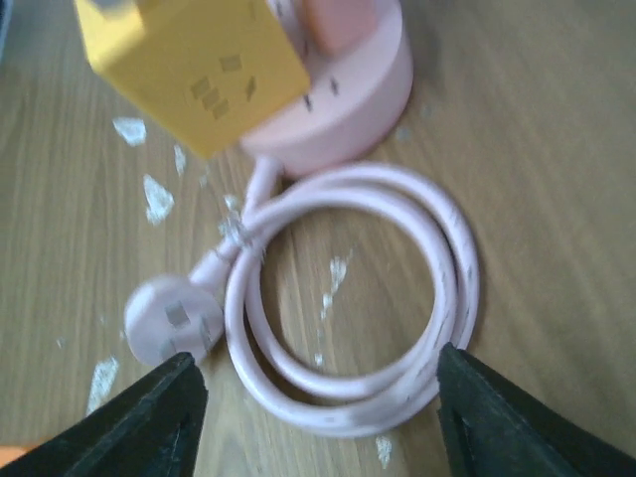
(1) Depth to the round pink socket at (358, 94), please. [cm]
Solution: 15.5 centimeters
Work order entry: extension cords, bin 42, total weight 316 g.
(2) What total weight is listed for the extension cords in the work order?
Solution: 316 g
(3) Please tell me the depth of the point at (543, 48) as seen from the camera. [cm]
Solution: 16.5 centimeters
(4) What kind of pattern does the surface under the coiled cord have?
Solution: Wood grain
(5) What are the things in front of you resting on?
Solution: They are resting on a brown wooden surface with some pale, worn-looking marks.
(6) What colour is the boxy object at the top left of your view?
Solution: Yellow
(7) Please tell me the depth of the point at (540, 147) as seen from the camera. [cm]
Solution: 15.0 centimeters
